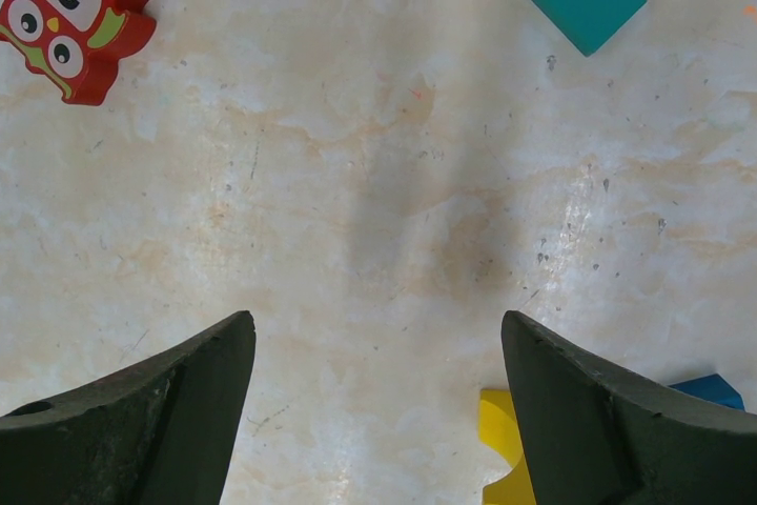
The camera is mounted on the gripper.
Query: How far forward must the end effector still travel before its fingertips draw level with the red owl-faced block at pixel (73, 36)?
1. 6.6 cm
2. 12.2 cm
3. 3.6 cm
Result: 2.
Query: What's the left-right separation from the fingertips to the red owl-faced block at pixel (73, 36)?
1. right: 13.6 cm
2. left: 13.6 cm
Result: 2.
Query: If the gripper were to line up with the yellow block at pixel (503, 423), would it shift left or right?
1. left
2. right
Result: 2.
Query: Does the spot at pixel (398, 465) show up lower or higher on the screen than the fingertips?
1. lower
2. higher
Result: 1.
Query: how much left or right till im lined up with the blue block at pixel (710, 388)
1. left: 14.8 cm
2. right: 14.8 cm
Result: 2.
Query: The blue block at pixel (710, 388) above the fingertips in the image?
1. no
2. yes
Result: 1.
